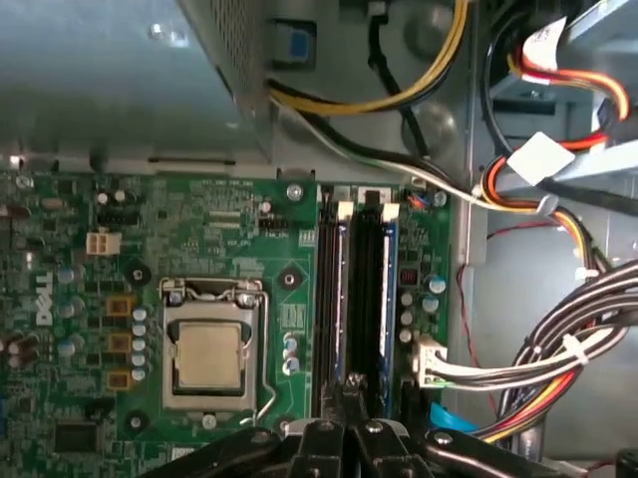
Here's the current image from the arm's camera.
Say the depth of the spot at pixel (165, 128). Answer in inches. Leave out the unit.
5.4

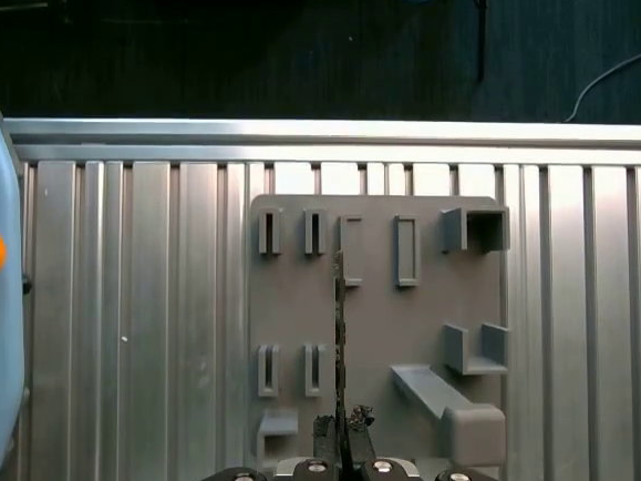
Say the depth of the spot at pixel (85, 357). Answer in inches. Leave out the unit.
13.9

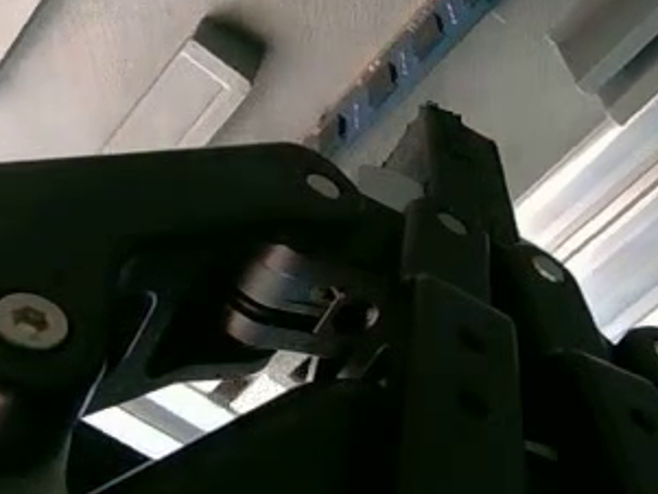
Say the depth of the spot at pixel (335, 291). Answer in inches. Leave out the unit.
4.6

